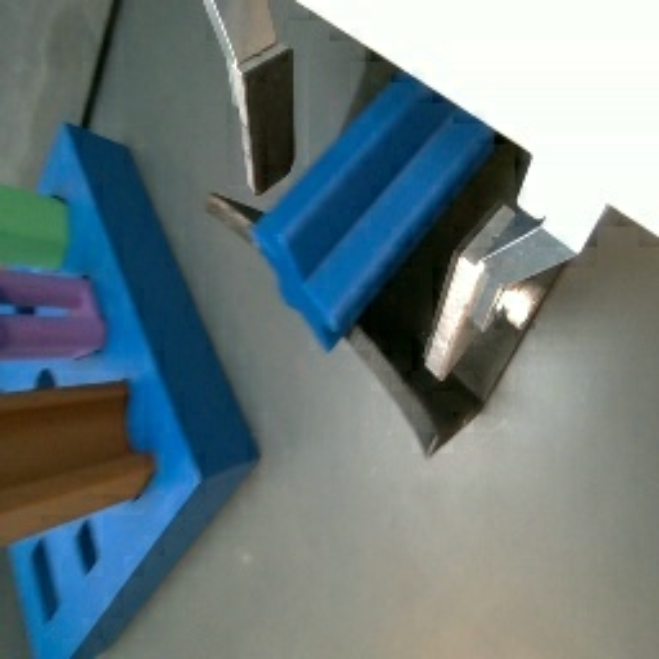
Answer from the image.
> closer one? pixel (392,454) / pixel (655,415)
pixel (655,415)
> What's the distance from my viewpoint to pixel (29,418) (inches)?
8.0
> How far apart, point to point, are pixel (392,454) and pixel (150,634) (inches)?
9.5
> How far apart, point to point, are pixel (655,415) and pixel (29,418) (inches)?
11.0
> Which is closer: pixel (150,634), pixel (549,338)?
pixel (549,338)
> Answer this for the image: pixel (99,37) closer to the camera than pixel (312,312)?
no
